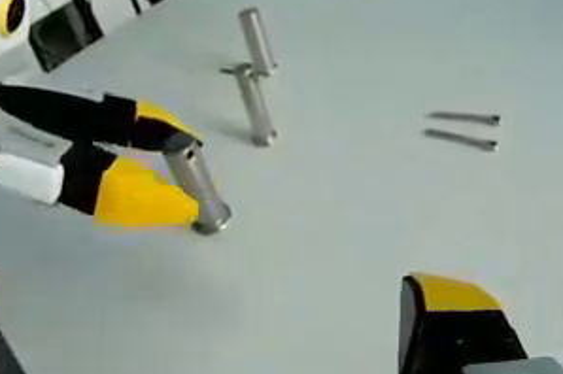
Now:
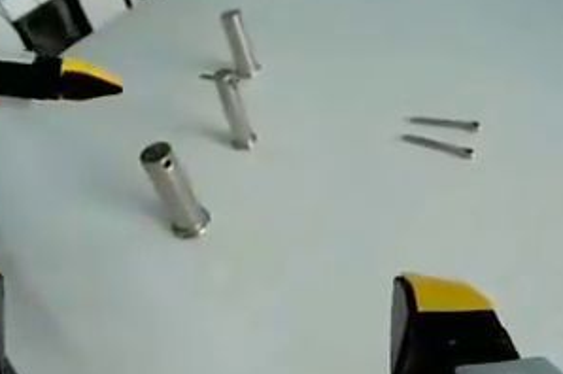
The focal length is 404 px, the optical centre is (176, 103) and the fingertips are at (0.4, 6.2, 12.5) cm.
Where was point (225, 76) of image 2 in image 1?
[246, 70]
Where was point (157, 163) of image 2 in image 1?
[179, 154]
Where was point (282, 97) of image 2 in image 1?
[299, 96]
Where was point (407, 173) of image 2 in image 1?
[428, 167]
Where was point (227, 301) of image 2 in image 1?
[248, 297]
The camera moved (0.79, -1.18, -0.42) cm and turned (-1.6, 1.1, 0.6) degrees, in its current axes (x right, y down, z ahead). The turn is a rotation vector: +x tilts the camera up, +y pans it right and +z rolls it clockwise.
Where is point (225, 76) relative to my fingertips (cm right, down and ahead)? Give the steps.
Same point in image 1: (246, 70)
Lens distortion: small
Without the rotation = (246, 70) rotated by (1.6, -1.1, -0.6) degrees = (238, 58)
Parallax in y = 58 - 76 = -18 px
Pixels from centre = 58 - 103 = -45 px
Depth = (focal length * move down - pixels from centre * move ahead) / parallax = (404 * (-1.18) - (-45) * (-0.42)) / (-18) = (-476.72 - 18.9) / (-18) = -495.62 / (-18) = 27.5 cm
Right of the camera = (x - centre x) * depth / focal length = (225 - 176) * 27.5 / 404 = 3.3 cm
Down from the camera = (y - centre y) * depth / focal length = (76 - 103) * 27.5 / 404 = -1.8 cm
From the fingertips = (right, down, depth) - fingertips = (3.3, -1.8, 27.5) - (0.4, 6.2, 12.5) = (2.9, -8.0, 15.0) cm
Would the fingertips close on that exact spot? no
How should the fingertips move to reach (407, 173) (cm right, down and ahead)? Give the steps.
Same point in image 1: (428, 167)
Lens distortion: large, but it mostly cancels out here
Without the rotation = (428, 167) rotated by (1.6, -1.1, -0.6) degrees = (417, 152)
Parallax in y = 152 - 173 = -21 px
Pixels from centre = 152 - 103 = 49 px
Depth = (focal length * move down - pixels from centre * move ahead) / parallax = (404 * (-1.18) - 49 * (-0.42)) / (-21) = (-476.72 - (-20.58)) / (-21) = -456.14 / (-21) = 21.7 cm
Right of the camera ~ 14.2 cm
Down from the camera ~ 4.3 cm
From the fingertips = (right, down, depth) - fingertips = (14.2, 4.3, 21.7) - (0.4, 6.2, 12.5) = (13.8, -1.9, 9.2) cm
Would the fingertips close on that exact spot? no
